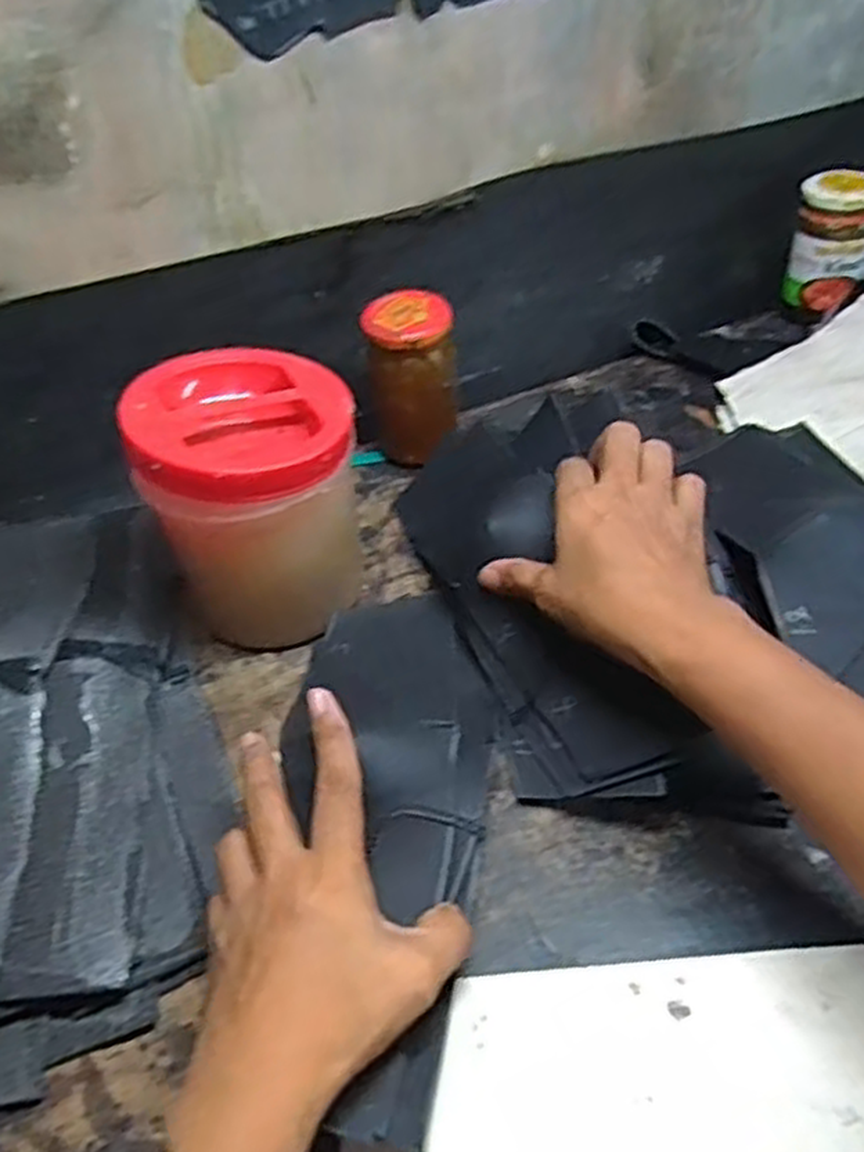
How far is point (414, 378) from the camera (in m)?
0.605
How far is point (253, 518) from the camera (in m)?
0.470
